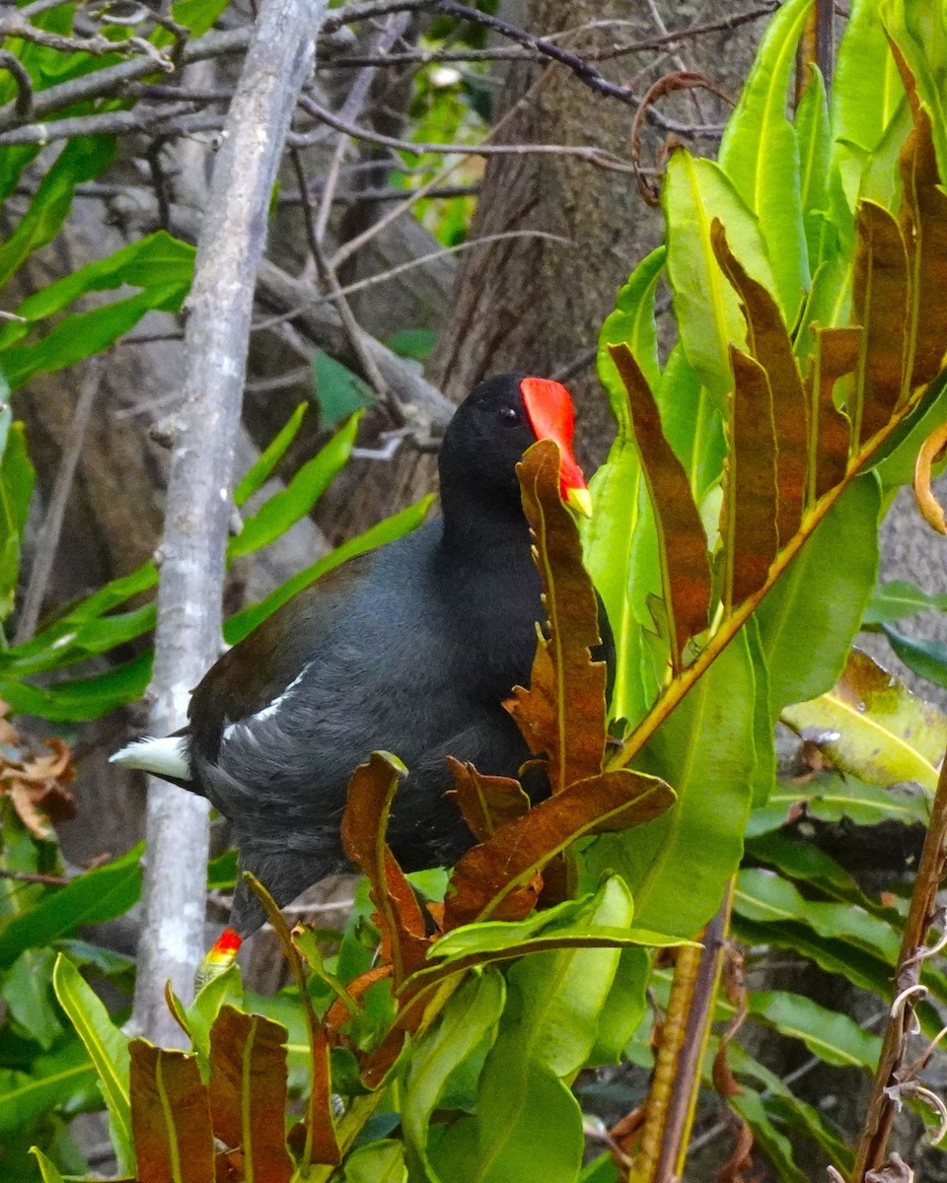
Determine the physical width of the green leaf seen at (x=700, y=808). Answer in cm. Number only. 3.0
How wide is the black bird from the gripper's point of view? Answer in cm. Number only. 10.4
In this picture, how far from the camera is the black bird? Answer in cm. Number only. 68.4
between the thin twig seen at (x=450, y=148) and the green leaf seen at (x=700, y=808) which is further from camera thin twig
